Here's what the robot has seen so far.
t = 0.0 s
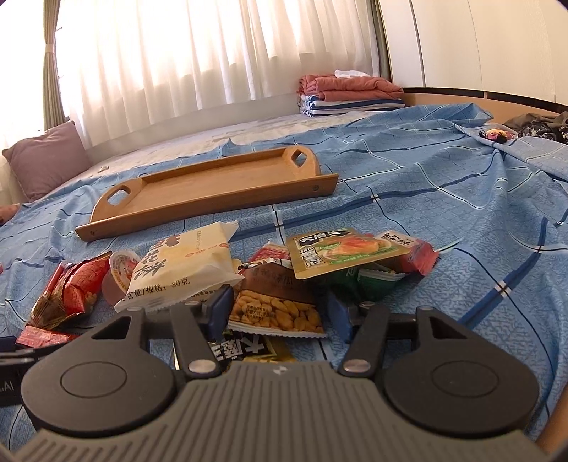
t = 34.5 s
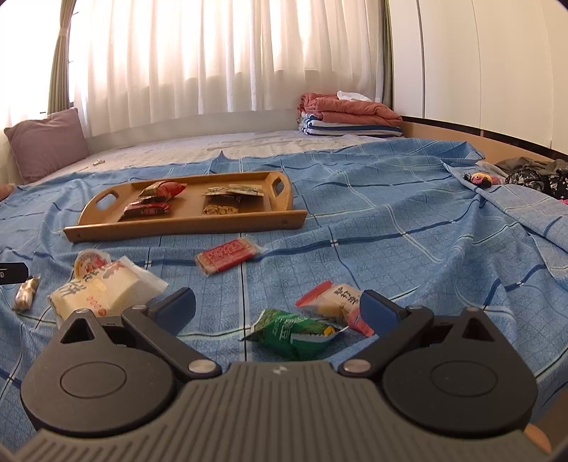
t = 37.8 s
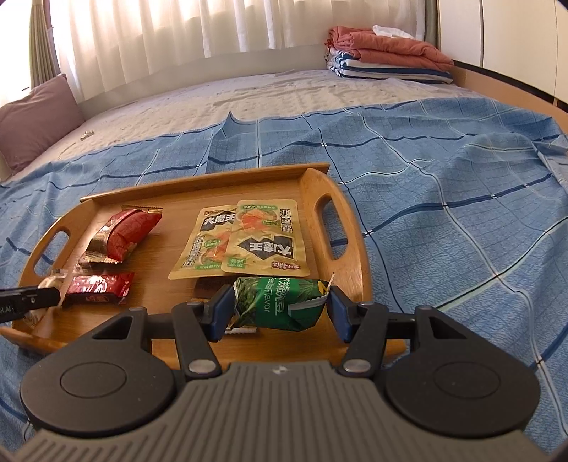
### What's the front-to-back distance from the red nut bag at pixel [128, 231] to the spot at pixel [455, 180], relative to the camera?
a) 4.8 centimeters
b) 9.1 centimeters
a) 4.8 centimeters

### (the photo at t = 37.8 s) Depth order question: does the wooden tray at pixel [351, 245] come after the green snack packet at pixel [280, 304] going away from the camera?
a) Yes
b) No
a) Yes

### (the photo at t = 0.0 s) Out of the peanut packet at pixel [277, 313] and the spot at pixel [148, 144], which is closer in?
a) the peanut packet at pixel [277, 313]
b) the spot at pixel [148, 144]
a) the peanut packet at pixel [277, 313]

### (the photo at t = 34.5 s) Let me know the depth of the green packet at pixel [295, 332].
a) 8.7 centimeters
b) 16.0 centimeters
b) 16.0 centimeters

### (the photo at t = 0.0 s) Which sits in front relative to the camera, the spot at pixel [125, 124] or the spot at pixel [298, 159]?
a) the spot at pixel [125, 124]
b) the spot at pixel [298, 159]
b) the spot at pixel [298, 159]

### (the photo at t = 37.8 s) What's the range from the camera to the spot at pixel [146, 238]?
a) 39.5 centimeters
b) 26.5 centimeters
b) 26.5 centimeters

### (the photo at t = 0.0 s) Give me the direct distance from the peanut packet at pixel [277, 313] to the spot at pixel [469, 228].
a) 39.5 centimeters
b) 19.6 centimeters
b) 19.6 centimeters

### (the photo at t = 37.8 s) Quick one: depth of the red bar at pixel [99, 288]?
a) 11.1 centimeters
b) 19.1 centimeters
b) 19.1 centimeters

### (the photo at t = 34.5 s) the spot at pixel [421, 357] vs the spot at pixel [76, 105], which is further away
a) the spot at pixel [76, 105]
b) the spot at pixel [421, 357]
a) the spot at pixel [76, 105]

